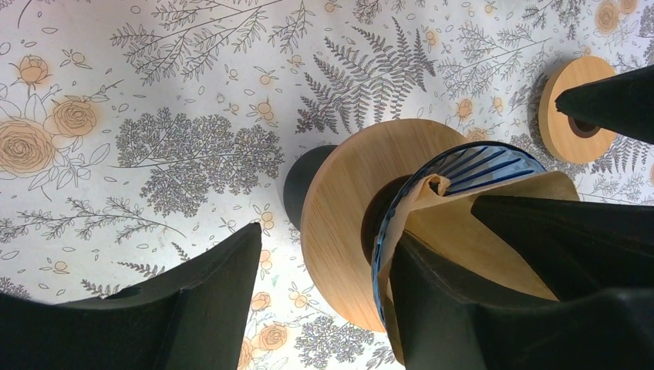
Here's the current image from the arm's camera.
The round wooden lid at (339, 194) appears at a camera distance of one hundred sixty-five millimetres.
